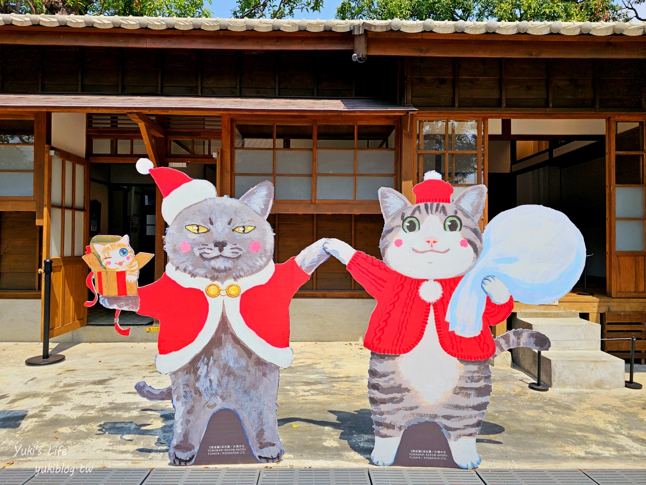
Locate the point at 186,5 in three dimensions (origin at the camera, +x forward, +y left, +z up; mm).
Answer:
(11320, 3695, 6385)

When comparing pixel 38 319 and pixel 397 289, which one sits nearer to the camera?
pixel 397 289

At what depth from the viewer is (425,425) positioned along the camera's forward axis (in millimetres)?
3137

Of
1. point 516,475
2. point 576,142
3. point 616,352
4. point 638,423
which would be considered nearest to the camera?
point 516,475

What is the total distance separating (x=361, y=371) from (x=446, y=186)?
329 centimetres

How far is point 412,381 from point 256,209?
1.74m

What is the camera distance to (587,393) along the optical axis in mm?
4922

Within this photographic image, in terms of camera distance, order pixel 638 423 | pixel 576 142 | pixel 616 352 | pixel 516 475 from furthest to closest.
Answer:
pixel 576 142, pixel 616 352, pixel 638 423, pixel 516 475

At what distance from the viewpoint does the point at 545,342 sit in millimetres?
3213

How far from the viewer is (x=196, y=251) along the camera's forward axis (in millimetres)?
3100

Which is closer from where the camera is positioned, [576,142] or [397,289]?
[397,289]

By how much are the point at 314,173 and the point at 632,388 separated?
199 inches

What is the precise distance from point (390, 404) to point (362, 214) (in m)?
4.39

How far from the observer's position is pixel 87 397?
182 inches

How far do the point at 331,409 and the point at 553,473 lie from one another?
204 centimetres

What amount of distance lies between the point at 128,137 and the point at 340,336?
508cm

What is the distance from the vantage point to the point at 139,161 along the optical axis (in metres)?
3.25

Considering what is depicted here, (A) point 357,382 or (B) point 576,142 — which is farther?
(B) point 576,142

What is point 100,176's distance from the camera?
956 cm

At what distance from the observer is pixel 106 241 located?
3213mm

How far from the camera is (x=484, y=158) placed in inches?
244

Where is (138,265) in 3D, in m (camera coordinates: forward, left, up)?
(3.24, 1.42, -0.18)

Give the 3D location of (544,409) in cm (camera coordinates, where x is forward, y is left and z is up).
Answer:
(444, -234, -176)
